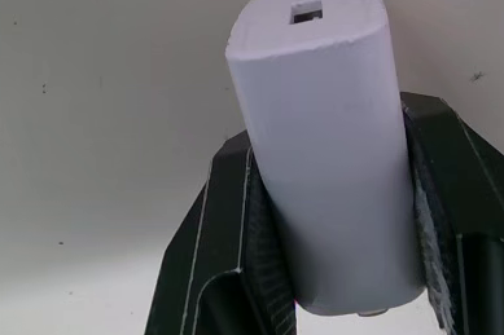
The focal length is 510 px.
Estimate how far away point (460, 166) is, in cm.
6.6
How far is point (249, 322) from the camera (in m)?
0.064
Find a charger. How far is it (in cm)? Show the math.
Location: (331, 163)
Endpoints: (256, 160), (405, 137)
Apparent size = sqrt((405 - 256)^2 + (160 - 137)^2) = 151 px
Real size: about 2.1 cm
Distance from the camera = focal length * real size / apparent size = 510 * 2.1 / 151 = 7.1 cm
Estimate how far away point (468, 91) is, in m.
0.099
